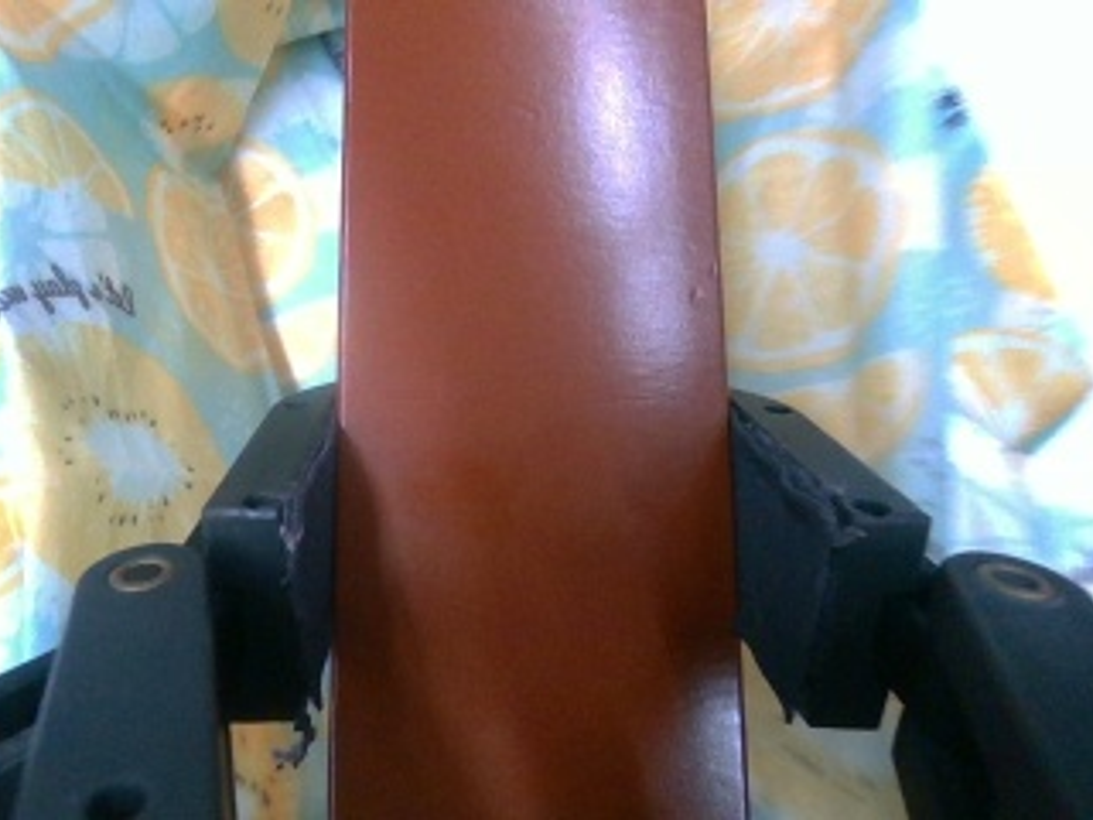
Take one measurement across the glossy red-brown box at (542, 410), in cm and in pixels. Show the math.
Real size ≈ 4.5 cm
Edges: (343, 410), (725, 410)
Apparent size = 725 - 343 = 382 px
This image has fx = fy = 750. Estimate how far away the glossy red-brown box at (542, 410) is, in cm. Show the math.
Distance = focal length × real size / apparent size = 750 × 4.5 / 382 = 8.8 cm
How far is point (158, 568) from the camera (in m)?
0.066
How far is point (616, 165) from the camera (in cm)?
9.3
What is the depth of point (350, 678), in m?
0.083
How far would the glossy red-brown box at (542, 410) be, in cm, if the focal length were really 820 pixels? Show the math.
Distance = focal length × real size / apparent size = 820 × 4.5 / 382 = 9.7 cm
